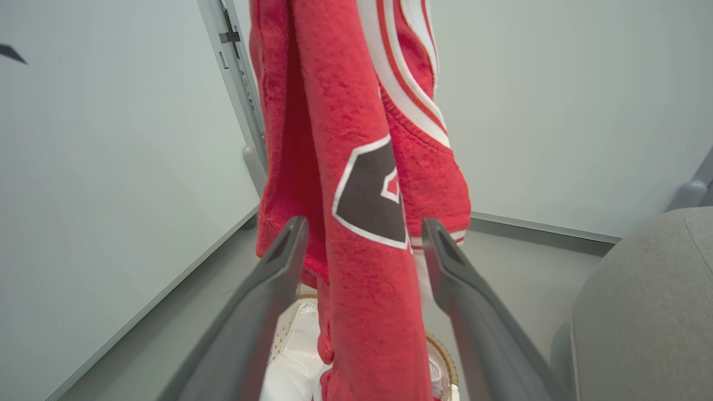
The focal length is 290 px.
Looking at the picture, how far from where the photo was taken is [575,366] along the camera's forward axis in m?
0.379

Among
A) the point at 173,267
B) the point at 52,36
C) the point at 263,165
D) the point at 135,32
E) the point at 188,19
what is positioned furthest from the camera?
the point at 263,165

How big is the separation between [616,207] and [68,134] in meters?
0.972

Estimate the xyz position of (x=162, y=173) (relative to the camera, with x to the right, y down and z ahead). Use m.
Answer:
(-0.373, -0.051, 0.539)

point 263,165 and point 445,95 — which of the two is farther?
point 263,165

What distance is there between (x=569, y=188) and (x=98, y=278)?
900 millimetres

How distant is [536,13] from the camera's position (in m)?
0.450

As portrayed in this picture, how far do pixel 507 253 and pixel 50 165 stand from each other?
34.49 inches

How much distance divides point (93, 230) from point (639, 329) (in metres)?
0.736

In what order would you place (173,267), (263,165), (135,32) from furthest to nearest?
(263,165) > (173,267) > (135,32)

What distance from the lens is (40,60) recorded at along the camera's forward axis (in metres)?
0.352

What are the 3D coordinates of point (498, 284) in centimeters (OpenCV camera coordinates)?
(30.9, 18.4, 61.8)

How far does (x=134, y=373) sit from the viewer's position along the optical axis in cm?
52.5

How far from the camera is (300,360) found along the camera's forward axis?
0.466 metres

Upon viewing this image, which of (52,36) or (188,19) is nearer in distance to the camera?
(52,36)

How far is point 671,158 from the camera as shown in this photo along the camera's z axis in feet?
1.584

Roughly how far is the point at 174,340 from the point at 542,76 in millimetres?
877

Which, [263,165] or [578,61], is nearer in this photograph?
[578,61]

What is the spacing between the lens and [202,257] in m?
0.659

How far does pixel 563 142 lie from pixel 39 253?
0.891 m

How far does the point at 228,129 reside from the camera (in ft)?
2.169

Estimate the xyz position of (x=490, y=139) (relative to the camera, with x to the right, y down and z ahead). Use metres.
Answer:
(0.278, -0.126, 0.594)

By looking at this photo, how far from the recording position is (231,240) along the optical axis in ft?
2.680
